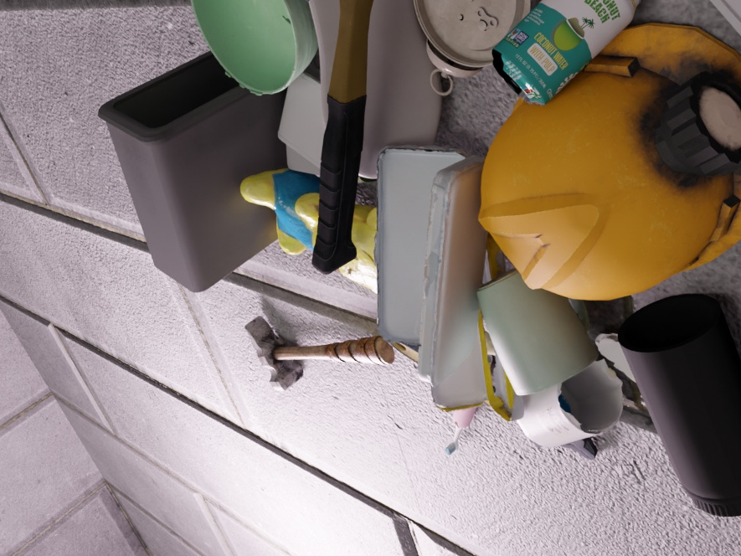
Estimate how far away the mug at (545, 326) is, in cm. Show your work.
Edges: (506, 274), (562, 383)
True span ≈ 11.3 cm
Span in pixels = √((562 − 506)² + (383 − 274)²) = 123 px
Focal length ≈ 770 px
Distance from the camera = focal length × true span / span in pixels = 770 × 11.3 / 123 = 70.7 cm
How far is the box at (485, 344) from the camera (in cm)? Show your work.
Edges: (503, 255), (455, 419)
True span ≈ 17.6 cm
Span in pixels = √((503 − 455)² + (419 − 255)²) = 171 px
Distance from the camera = focal length × true span / span in pixels = 770 × 17.6 / 171 = 79.3 cm
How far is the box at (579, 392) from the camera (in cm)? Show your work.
Edges: (531, 440), (627, 363)
True span ≈ 12.2 cm
Span in pixels = √((627 − 531)² + (440 − 363)²) = 123 px
Distance from the camera = focal length × true span / span in pixels = 770 × 12.2 / 123 = 76.4 cm
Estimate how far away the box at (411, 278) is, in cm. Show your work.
Edges: (438, 149), (430, 380)
True span ≈ 21.6 cm
Span in pixels = √((438 − 430)² + (380 − 149)²) = 231 px
Distance from the camera = focal length × true span / span in pixels = 770 × 21.6 / 231 = 72.0 cm
